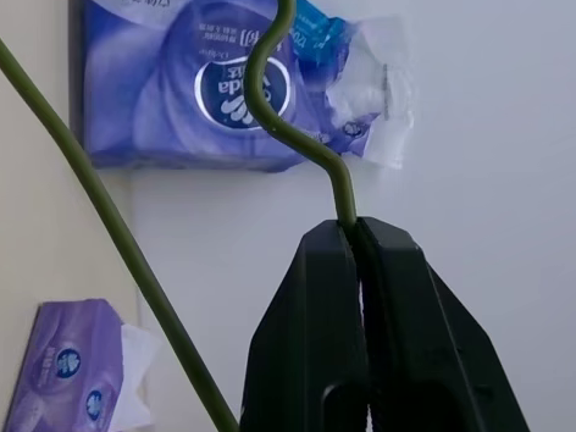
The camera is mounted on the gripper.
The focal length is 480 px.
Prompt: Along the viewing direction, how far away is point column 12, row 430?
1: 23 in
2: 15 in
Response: 2

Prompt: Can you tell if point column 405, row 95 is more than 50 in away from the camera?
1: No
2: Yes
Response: 1

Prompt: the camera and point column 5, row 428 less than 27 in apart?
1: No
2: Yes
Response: 2

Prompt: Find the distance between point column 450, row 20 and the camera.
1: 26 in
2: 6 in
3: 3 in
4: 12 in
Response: 1

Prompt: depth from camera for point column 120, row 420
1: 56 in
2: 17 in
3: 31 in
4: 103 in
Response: 2

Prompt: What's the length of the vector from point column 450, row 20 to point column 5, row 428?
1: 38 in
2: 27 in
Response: 2

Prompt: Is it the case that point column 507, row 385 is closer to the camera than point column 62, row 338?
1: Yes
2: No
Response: 1

